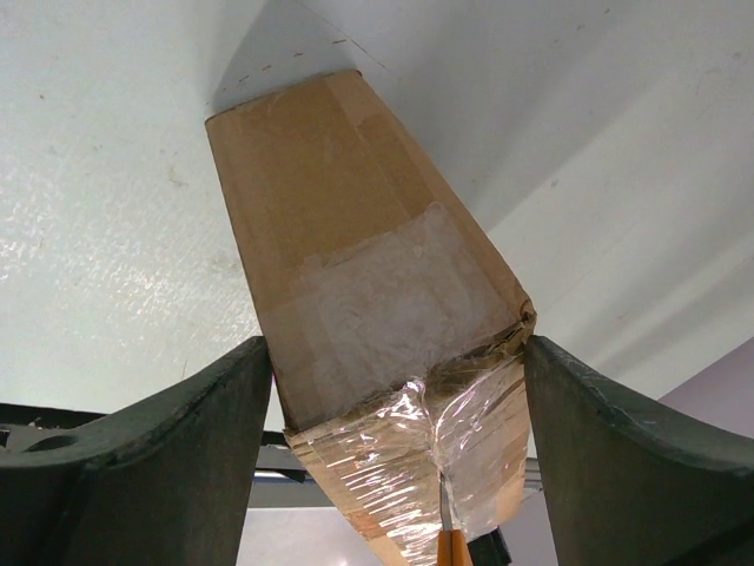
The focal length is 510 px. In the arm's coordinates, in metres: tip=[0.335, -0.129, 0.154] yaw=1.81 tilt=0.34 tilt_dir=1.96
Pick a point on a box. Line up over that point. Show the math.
Box: pixel (394, 305)
Spot straight below the gripper: (398, 344)
Offset right in the picture ≈ -0.001 m
Offset up in the picture ≈ 0.015 m
Picture right, in the arm's axes = (cos(yaw), sin(yaw)) = (cos(1.81), sin(1.81)) = (-0.237, 0.972)
Picture up, in the arm's axes = (-sin(yaw), cos(yaw)) = (-0.972, -0.237)
Move = offset right × picture right + offset up × picture up = -0.001 × (-0.237, 0.972) + 0.015 × (-0.972, -0.237) = (-0.014, -0.005) m
Target = tip + move = (0.335, -0.129) + (-0.014, -0.005) = (0.321, -0.134) m
Distance to move = √((-0.014)² + (-0.005)²) = 0.015 m
Lined up before the move (within 0.02 m)? 0.015 < 0.02, so yes
